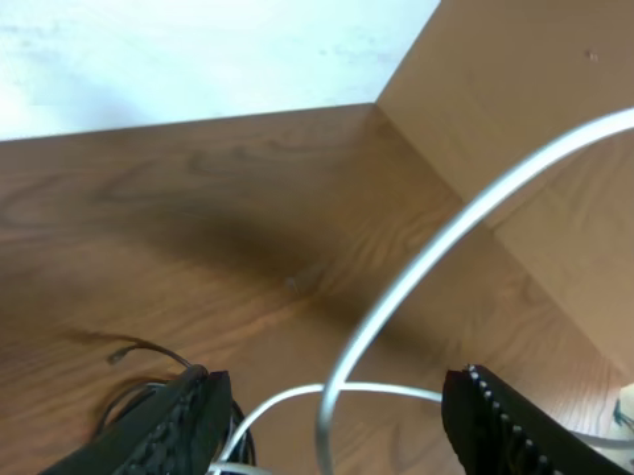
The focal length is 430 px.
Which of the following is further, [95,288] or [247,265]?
[247,265]

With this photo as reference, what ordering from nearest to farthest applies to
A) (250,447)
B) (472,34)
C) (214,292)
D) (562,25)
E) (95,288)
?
(250,447) → (95,288) → (214,292) → (562,25) → (472,34)

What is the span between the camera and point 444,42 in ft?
2.874

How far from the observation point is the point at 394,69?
0.966m

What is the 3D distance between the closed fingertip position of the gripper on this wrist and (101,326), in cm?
40.6

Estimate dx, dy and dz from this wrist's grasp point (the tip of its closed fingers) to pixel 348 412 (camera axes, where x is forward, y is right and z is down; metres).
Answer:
(0.406, 0.033, 0.171)

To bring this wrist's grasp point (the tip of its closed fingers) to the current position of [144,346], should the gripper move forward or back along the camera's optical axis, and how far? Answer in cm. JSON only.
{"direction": "forward", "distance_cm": 34.6}

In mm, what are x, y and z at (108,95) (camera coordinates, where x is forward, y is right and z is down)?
(551, -261, -179)

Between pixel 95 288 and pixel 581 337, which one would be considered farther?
pixel 581 337

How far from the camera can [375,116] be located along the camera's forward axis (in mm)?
997

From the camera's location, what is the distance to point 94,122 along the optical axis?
56.8 cm

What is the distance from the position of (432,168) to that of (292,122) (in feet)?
1.163

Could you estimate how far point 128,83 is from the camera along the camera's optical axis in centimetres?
55.5

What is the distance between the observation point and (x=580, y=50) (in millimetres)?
715

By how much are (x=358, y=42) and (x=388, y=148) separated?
22.9 centimetres

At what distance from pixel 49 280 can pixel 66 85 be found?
22.8cm

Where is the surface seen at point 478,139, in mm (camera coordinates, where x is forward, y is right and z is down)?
(886, 341, -207)

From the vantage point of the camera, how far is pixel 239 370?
0.473 m

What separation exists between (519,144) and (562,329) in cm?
37.8

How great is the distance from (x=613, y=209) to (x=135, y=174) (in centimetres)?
80.0

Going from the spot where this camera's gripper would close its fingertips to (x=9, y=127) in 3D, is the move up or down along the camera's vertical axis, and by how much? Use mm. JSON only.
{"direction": "up", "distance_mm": 159}

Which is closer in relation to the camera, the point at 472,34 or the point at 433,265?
the point at 433,265

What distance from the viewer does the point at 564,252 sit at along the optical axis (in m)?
0.833

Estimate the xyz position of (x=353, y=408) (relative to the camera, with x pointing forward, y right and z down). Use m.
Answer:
(0.507, 0.044, 0.203)

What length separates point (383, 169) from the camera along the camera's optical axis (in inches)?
34.20

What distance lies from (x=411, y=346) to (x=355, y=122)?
1.715 ft

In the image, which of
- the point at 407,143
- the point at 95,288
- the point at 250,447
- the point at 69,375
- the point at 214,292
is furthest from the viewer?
the point at 407,143
